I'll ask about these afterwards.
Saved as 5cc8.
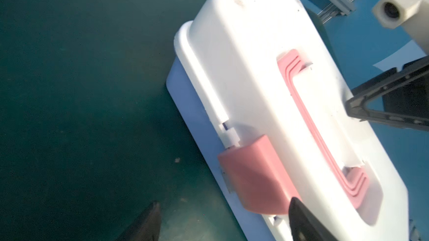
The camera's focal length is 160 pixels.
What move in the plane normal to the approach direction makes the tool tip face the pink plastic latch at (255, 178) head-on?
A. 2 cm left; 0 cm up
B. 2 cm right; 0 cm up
B
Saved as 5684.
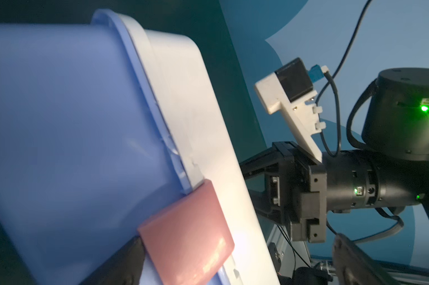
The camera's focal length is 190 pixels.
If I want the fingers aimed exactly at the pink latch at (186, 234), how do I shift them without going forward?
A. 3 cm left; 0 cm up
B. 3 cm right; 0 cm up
A
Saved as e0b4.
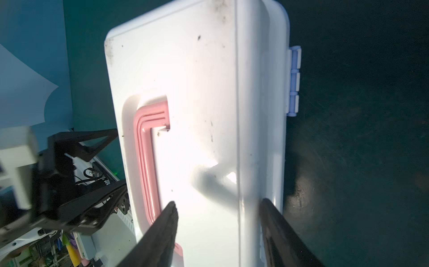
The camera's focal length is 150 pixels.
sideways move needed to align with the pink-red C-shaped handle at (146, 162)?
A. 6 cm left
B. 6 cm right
A
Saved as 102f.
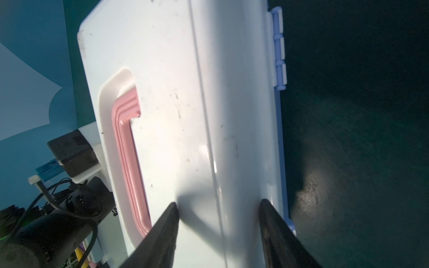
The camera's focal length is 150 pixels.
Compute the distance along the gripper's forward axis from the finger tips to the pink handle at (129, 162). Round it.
3 cm
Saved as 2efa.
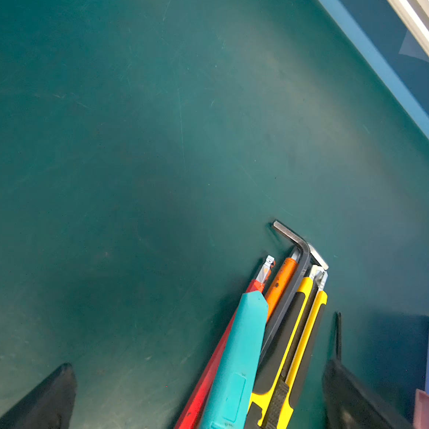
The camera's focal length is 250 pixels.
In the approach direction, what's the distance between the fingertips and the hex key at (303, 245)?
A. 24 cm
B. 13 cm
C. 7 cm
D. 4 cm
B
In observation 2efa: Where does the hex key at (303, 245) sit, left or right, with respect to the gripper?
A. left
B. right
B
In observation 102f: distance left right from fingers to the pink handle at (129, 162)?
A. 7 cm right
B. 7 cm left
B
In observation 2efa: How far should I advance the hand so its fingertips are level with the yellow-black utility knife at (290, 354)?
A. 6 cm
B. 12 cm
A
